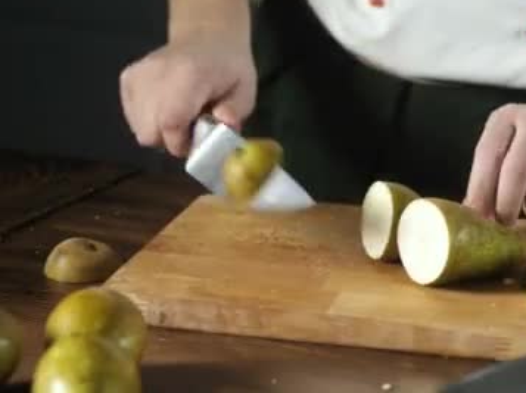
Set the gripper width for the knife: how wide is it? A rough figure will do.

Approx. 5 cm

